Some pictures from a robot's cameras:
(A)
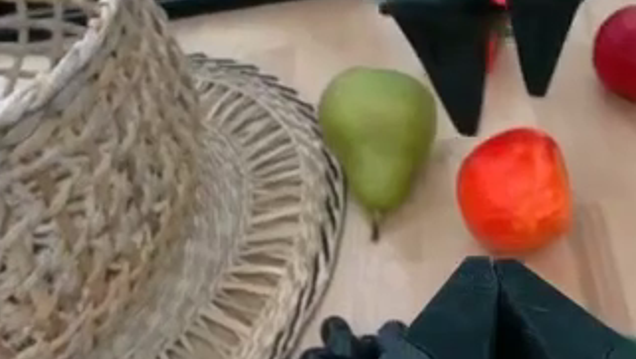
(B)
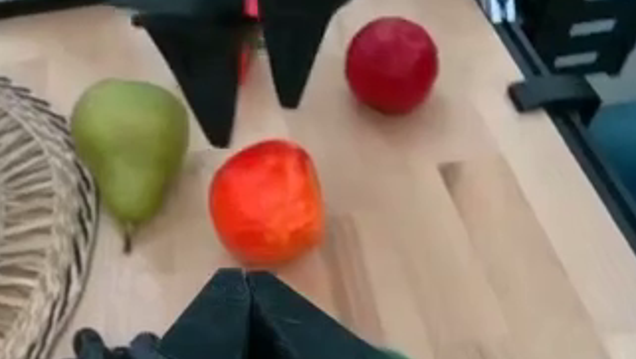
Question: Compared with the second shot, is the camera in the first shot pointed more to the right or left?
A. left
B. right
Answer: A.

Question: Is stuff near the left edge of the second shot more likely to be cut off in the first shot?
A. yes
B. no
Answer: B.

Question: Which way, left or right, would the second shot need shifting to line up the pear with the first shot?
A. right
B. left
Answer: A.

